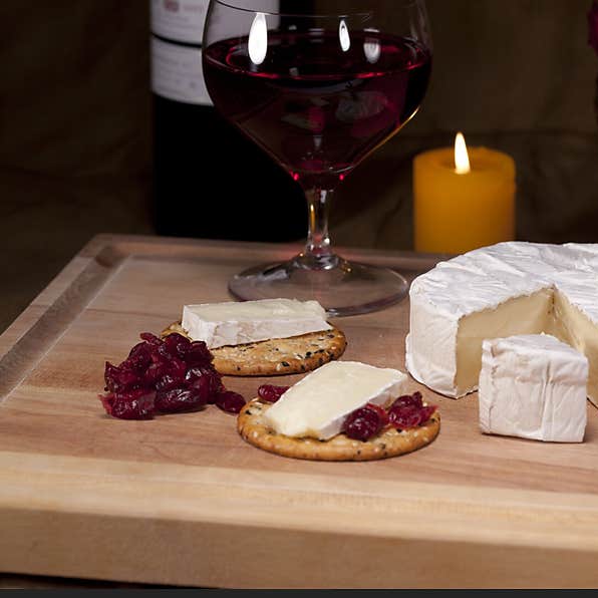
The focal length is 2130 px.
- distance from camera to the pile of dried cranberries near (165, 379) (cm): 83.6
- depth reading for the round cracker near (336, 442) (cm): 80.3
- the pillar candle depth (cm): 101.4
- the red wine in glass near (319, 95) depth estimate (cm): 88.0
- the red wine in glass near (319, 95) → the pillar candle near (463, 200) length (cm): 15.1
